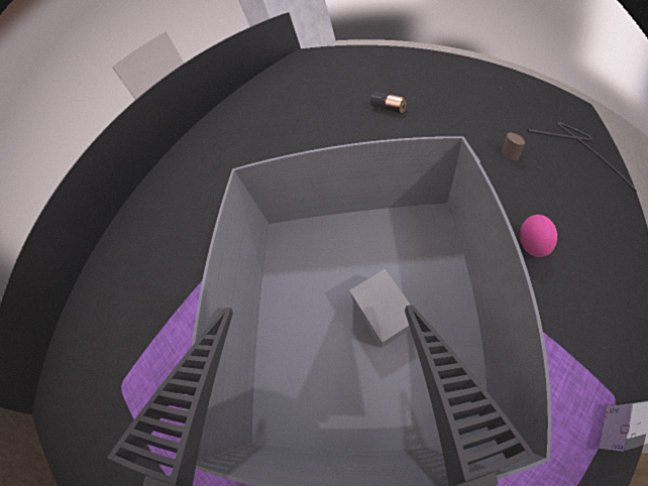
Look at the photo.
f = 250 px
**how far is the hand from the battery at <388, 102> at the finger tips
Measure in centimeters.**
approximately 33.7 centimeters

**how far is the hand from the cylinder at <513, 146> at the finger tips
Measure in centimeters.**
approximately 31.2 centimeters

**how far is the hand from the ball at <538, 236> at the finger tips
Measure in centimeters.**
approximately 20.1 centimeters

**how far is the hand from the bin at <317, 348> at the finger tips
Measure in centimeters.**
approximately 7.1 centimeters

